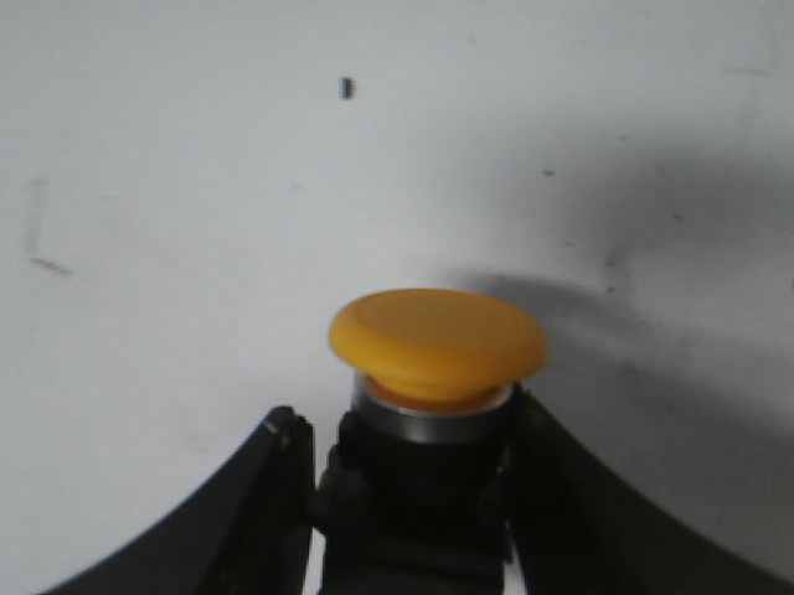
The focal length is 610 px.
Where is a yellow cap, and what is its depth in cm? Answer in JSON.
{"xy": [437, 346], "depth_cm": 9.8}
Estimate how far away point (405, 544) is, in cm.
9.3
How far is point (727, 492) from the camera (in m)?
0.150
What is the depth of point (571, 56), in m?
0.151
